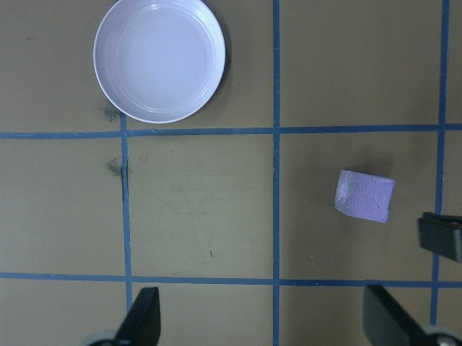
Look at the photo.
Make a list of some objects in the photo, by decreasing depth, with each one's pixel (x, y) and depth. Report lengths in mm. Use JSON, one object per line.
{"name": "white plate", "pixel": [158, 61], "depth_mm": 511}
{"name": "purple foam cube", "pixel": [358, 194], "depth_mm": 441}

